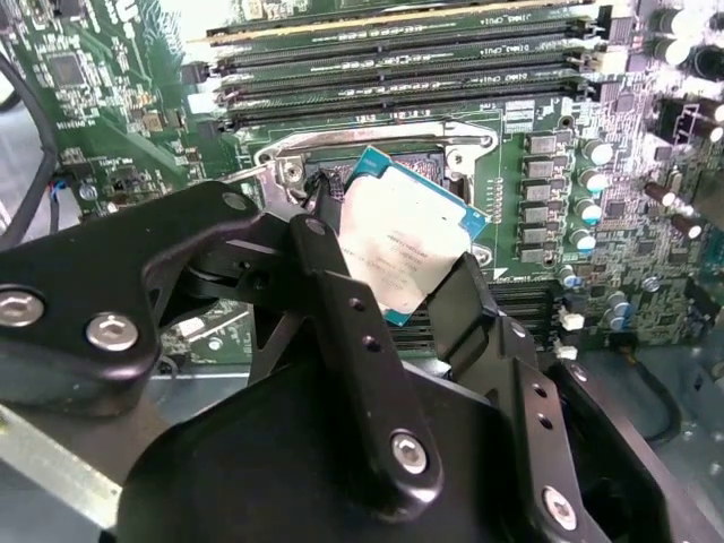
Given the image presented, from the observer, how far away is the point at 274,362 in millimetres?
98

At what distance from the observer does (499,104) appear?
17.8cm

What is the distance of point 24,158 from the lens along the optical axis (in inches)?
8.51

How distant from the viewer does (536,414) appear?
8.9cm

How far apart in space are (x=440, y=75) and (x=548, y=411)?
13.2cm

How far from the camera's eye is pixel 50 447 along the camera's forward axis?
5.8 centimetres

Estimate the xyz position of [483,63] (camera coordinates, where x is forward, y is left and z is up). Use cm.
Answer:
(16.9, -4.7, 7.8)

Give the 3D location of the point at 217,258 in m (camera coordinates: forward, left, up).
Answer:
(0.103, 0.033, 0.002)

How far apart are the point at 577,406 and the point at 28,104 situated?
0.737ft

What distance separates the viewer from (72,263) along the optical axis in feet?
0.229

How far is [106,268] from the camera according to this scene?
72 mm

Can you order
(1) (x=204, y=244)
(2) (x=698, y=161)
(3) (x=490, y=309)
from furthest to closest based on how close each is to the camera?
(2) (x=698, y=161) → (3) (x=490, y=309) → (1) (x=204, y=244)

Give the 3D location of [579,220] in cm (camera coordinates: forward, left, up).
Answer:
(20.2, -9.9, 2.2)

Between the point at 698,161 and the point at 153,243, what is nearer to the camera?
the point at 153,243

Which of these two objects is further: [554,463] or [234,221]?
[234,221]

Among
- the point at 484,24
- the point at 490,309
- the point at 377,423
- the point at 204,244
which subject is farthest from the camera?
the point at 484,24

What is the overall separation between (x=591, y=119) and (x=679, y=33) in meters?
0.038

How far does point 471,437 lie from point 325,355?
0.103ft

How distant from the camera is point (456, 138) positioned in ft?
0.606

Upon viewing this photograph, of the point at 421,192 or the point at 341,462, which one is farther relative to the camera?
the point at 421,192

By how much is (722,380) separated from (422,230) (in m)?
0.148

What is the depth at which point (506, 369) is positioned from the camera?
0.104 metres

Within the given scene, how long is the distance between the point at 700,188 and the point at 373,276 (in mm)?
149
